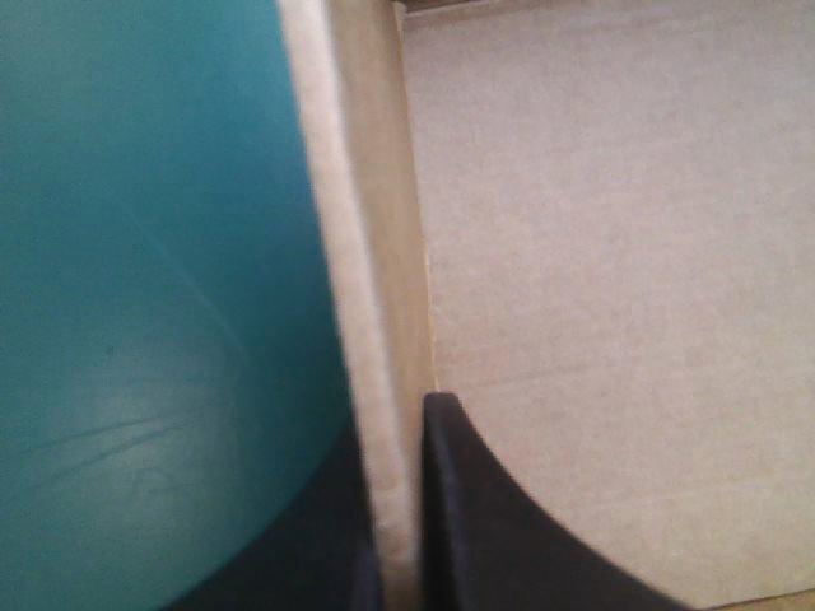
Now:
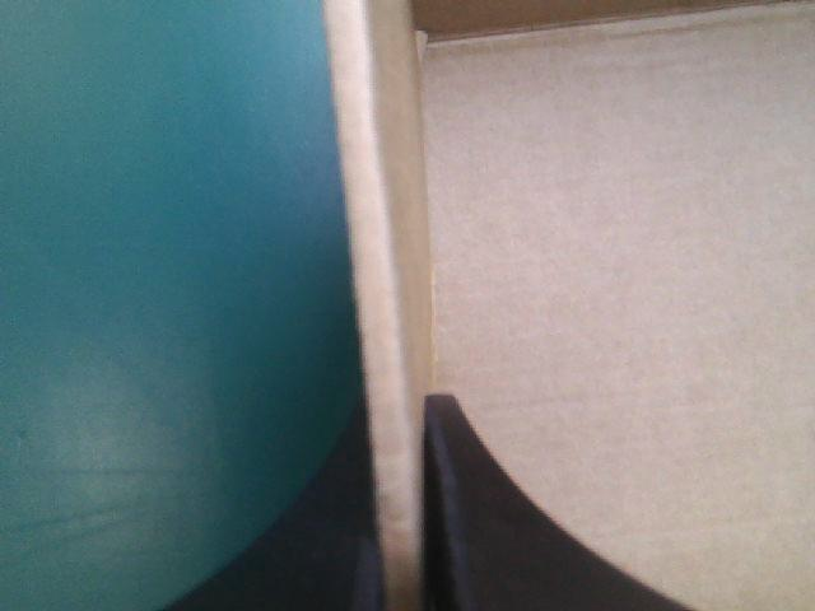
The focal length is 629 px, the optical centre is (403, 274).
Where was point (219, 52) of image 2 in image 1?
[261, 33]
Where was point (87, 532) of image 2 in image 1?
[169, 423]
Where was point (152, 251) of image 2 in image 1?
[213, 195]
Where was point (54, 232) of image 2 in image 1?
[135, 183]
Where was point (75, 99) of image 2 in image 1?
[149, 76]
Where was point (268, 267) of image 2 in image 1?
[305, 205]
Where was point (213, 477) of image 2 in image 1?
[268, 376]
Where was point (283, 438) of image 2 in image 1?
[323, 342]
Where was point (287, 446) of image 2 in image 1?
[326, 349]
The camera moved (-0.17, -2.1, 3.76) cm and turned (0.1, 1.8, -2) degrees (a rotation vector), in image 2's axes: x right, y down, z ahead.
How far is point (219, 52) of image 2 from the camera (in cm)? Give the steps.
Same point in image 1: (261, 33)
Lens distortion: small
Without the rotation = (261, 33) rotated by (-0.1, -1.8, 2) degrees = (249, 27)
Shift in x = 249 − 219 = 30 px
Pixels from centre = 249 − 403 = -154 px
Depth = (focal length × move right − pixels from centre × move ahead) / shift = (629 × (-0.17) − (-154) × 3.76) / 30 = (-106.93 − (-579.04)) / 30 = 472.11 / 30 = 15.7 cm
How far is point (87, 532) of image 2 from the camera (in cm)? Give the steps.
Same point in image 1: (169, 423)
Lens distortion: small
Without the rotation = (169, 423) rotated by (-0.1, -1.8, 2) degrees = (141, 417)
Shift in y = 417 − 532 = -115 px
Pixels from centre = 417 − 274 = 143 px
Depth = (focal length × move down − pixels from centre × move ahead) / shift = (629 × (-2.1) − 143 × 3.76) / (-115) = (-1320.9 − 537.68) / (-115) = -1858.58 / (-115) = 16.2 cm
